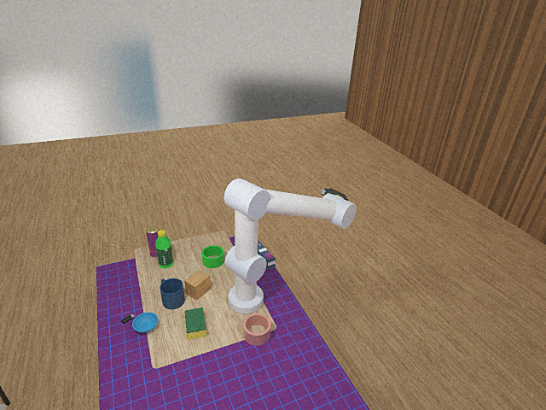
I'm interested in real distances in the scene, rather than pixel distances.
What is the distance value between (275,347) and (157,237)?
0.672 meters

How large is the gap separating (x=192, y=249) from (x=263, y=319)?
0.525 metres

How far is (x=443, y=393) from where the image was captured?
197.3 cm

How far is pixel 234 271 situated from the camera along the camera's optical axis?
121.6 cm

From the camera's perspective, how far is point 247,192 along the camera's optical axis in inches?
41.70

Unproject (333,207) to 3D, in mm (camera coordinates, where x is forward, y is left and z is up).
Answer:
(1258, -213, -11)

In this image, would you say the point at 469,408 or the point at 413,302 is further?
the point at 413,302

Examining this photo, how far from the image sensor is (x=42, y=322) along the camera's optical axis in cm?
229.0

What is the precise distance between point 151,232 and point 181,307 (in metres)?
0.347

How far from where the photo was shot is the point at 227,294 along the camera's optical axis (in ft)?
4.443

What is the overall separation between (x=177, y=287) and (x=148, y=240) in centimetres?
27.3

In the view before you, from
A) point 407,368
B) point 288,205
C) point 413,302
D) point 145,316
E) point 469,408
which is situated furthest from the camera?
point 413,302

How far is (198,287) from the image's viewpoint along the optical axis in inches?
51.28

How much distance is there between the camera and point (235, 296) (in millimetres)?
1297

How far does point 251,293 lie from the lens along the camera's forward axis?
4.152 ft

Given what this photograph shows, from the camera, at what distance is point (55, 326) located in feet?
7.431

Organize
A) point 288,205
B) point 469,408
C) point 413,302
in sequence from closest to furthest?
1. point 288,205
2. point 469,408
3. point 413,302

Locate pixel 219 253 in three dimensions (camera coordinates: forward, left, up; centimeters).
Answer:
(153.4, 23.0, -20.8)

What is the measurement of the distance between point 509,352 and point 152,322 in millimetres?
2204

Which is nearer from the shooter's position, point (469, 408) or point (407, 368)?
point (469, 408)

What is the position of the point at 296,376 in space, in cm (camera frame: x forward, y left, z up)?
(107.4, -7.1, -51.7)

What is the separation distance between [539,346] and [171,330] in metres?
2.357
